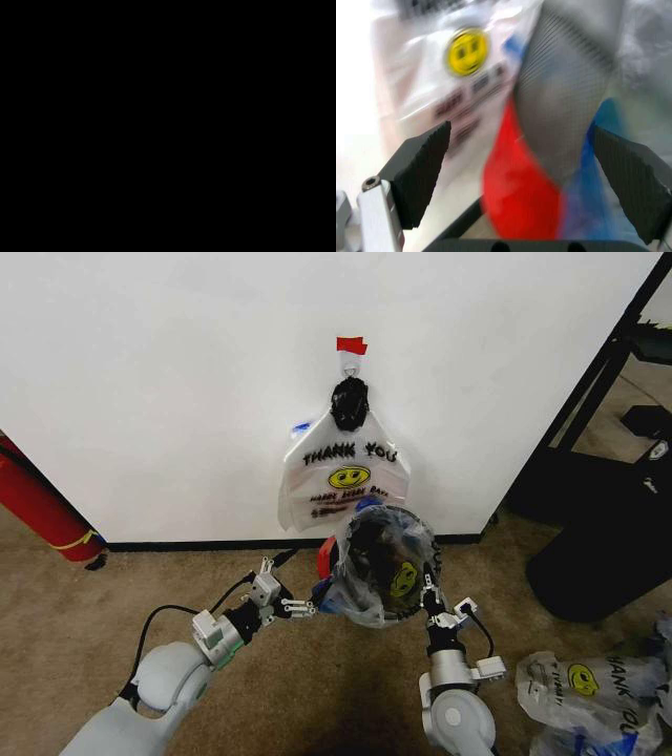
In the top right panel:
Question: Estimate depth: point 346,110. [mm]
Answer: 272 mm

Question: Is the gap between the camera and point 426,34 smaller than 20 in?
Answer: Yes

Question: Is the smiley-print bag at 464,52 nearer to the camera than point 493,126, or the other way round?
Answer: The smiley-print bag at 464,52

